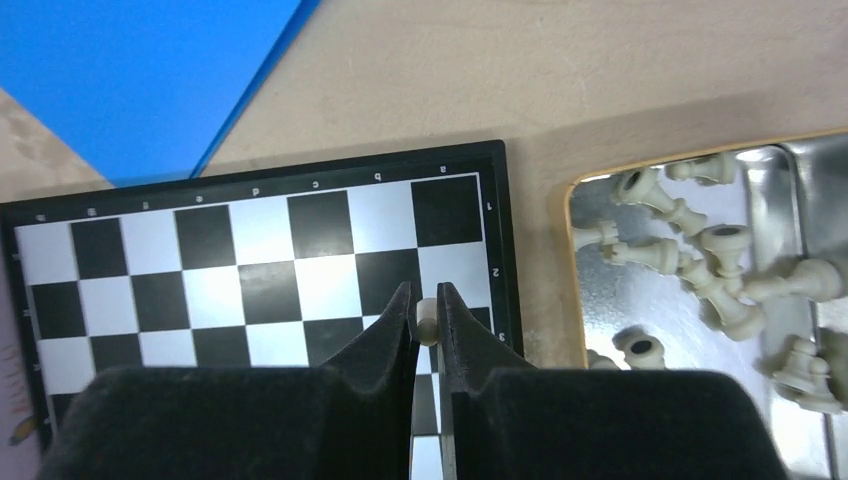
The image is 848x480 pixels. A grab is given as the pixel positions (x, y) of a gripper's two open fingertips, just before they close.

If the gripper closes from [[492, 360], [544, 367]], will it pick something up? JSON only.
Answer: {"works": false, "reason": "misses"}

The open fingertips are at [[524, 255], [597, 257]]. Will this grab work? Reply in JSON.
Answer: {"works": true}

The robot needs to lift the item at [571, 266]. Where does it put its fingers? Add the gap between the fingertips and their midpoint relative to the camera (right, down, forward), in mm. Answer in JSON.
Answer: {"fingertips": [[523, 237], [594, 249]], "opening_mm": 32, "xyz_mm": [58, -2, 198]}

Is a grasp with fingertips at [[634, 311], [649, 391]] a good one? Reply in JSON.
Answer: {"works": true}

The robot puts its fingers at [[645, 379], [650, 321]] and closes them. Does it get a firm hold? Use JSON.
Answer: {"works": true}

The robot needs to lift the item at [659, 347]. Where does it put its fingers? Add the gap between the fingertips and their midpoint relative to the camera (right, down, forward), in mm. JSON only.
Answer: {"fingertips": [[641, 321], [645, 378]], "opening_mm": 29, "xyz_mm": [103, 50, 211]}

